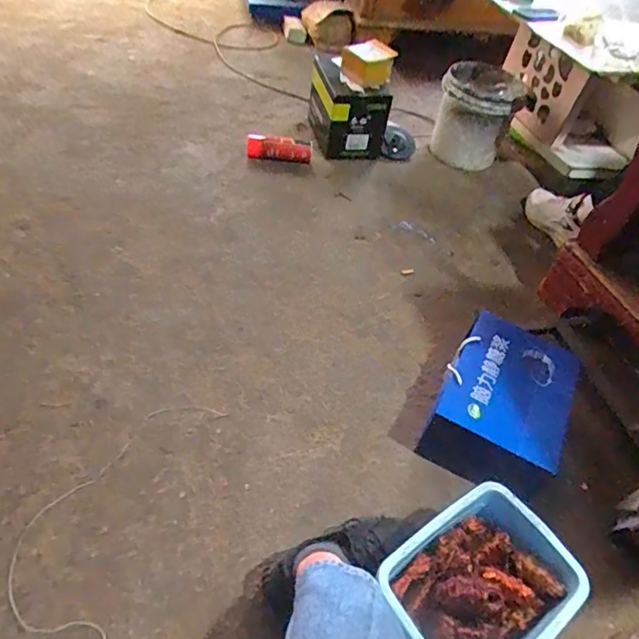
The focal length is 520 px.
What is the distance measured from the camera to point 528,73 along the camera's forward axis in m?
1.804

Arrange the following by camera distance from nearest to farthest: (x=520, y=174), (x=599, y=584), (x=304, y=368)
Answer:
(x=599, y=584), (x=304, y=368), (x=520, y=174)

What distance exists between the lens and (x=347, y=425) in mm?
1049

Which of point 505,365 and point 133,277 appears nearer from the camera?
point 505,365

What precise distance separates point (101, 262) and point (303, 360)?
1.841 ft

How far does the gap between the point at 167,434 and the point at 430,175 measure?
1.229 m

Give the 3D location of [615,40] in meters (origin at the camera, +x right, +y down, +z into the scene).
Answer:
(0.833, -0.785, 1.464)

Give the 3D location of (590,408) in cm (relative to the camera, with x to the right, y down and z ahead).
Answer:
(53.1, 17.4, 102.1)

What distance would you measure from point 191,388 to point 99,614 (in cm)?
41.4

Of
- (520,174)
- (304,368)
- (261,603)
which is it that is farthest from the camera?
(520,174)

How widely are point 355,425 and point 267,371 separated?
218 millimetres

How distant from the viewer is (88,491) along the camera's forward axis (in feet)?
2.822

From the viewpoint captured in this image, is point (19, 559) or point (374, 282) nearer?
point (19, 559)

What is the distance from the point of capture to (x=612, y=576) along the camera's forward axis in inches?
35.21

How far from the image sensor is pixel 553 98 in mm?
1749

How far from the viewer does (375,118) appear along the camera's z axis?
1733 mm

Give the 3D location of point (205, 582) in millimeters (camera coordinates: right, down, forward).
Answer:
(-178, 412, 815)

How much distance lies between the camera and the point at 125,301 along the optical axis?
3.824 feet

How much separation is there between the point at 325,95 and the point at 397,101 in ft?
1.004

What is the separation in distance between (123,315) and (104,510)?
43.4 cm

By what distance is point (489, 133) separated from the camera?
5.610 ft

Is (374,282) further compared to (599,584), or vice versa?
(374,282)

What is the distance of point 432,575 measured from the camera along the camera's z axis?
758 millimetres
